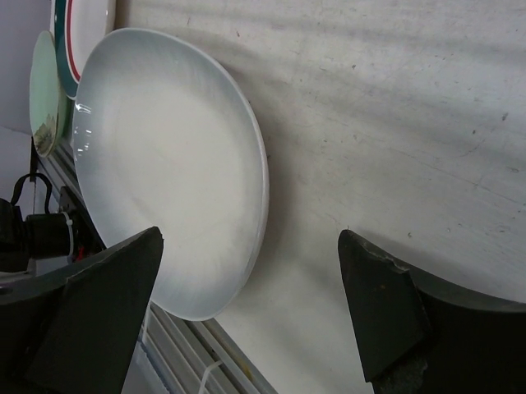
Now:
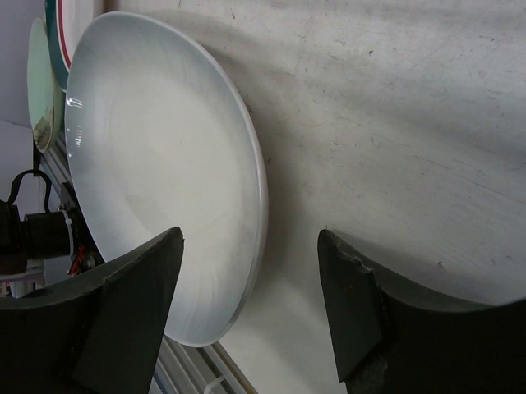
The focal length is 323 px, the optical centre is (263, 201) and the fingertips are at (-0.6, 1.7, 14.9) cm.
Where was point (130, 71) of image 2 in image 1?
[140, 80]
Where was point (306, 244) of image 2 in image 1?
[300, 226]
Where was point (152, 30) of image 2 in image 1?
[164, 43]
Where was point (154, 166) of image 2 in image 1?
[161, 165]
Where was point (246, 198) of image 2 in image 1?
[249, 190]
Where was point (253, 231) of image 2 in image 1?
[255, 220]
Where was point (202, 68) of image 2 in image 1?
[210, 75]
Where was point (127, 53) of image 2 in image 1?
[137, 63]
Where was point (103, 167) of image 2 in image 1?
[110, 168]
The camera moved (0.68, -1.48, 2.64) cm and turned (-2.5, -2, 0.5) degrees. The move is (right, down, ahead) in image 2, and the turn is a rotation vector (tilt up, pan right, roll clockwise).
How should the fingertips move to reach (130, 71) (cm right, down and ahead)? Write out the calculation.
In image 1: (140, 80)
Lens distortion: small
Without the rotation = (140, 80) rotated by (2.5, 2, -0.5) degrees = (150, 66)
Parallax in x = 150 - 130 = 20 px
Pixels from centre = 150 - 263 = -113 px
Depth = (focal length * move right - pixels from centre * move ahead) / parallax = (323 * 0.68 - (-113) * 2.64) / 20 = (219.64 - (-298.32)) / 20 = 517.96 / 20 = 25.9 cm
Right of the camera ≈ -10.8 cm
Down from the camera ≈ -10.6 cm
From the fingertips = (right, down, depth) - fingertips = (-10.8, -10.6, 25.9) - (-0.6, 1.7, 14.9) = (-10.2, -12.3, 11.0) cm
Would the fingertips close on that exact spot? no
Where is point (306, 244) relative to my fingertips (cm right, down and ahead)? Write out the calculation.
In image 1: (300, 226)
Lens distortion: small
Without the rotation = (300, 226) rotated by (2.5, 2, -0.5) degrees = (312, 212)
Parallax in y = 212 - 244 = -32 px
Pixels from centre = 212 - 201 = 11 px
Depth = (focal length * move down - pixels from centre * move ahead) / parallax = (323 * (-1.48) - 11 * 2.64) / (-32) = (-478.04 - 29.04) / (-32) = -507.08 / (-32) = 15.8 cm
Right of the camera = (x - centre x) * depth / focal length = (306 - 263) * 15.8 / 323 = 2.1 cm
Down from the camera = (y - centre y) * depth / focal length = (244 - 201) * 15.8 / 323 = 2.1 cm
From the fingertips = (right, down, depth) - fingertips = (2.1, 2.1, 15.8) - (-0.6, 1.7, 14.9) = (2.7, 0.4, 0.9) cm
Would the fingertips close on that exact spot? maybe
